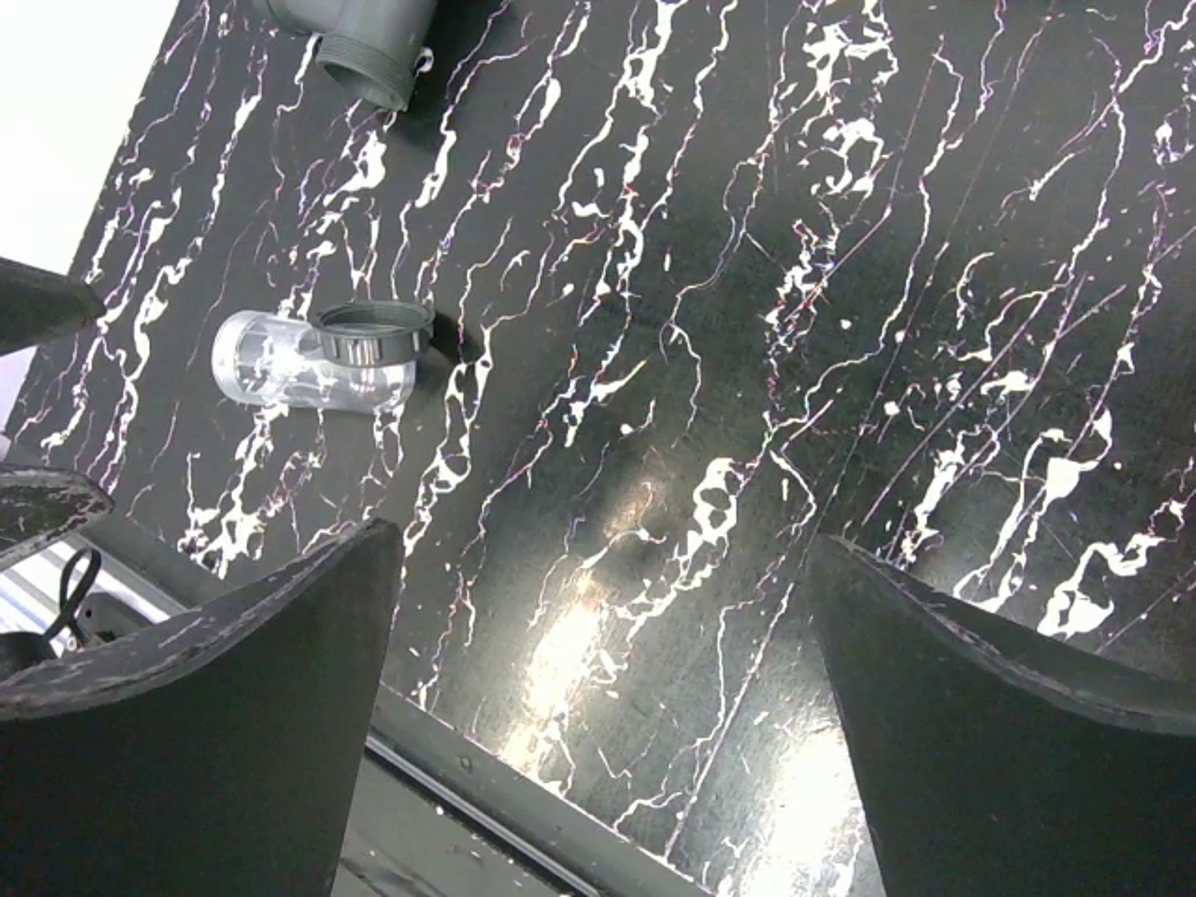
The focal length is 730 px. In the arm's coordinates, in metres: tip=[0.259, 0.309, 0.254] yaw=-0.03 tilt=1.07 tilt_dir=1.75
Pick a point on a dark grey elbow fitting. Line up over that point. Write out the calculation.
Dark grey elbow fitting: pixel (365, 45)
Spot straight below the gripper: (769, 567)
Error right in the image ≈ -0.212 m
Error up in the image ≈ 0.306 m
Image right, in the arm's axes = (cos(yaw), sin(yaw)) = (cos(-0.03), sin(-0.03)) = (1.000, -0.030)
Image up, in the arm's axes = (-sin(yaw), cos(yaw)) = (0.030, 1.000)
Move = error right × image right + error up × image up = -0.212 × (1.000, -0.030) + 0.306 × (0.030, 1.000) = (-0.203, 0.312) m
Target = tip + move = (0.259, 0.309) + (-0.203, 0.312) = (0.056, 0.621) m
Length of the move = √((-0.203)² + 0.312²) = 0.372 m
Already lined up (within 0.02 m)? 0.372 ≥ 0.02, so no
